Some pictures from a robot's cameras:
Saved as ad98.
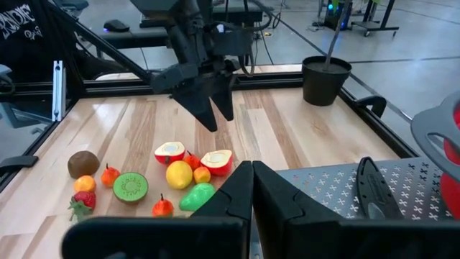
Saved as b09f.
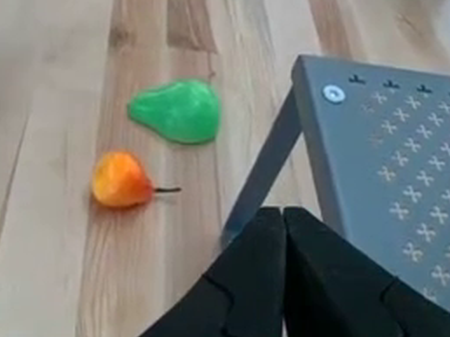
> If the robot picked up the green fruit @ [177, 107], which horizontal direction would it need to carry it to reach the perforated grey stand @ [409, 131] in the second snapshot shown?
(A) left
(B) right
(B)
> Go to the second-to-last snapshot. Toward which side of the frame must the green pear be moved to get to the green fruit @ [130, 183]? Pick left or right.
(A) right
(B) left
(B)
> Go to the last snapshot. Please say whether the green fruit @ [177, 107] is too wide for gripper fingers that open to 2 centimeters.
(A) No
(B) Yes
(B)
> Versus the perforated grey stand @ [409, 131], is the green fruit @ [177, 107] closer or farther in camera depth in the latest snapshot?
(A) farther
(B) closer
(A)
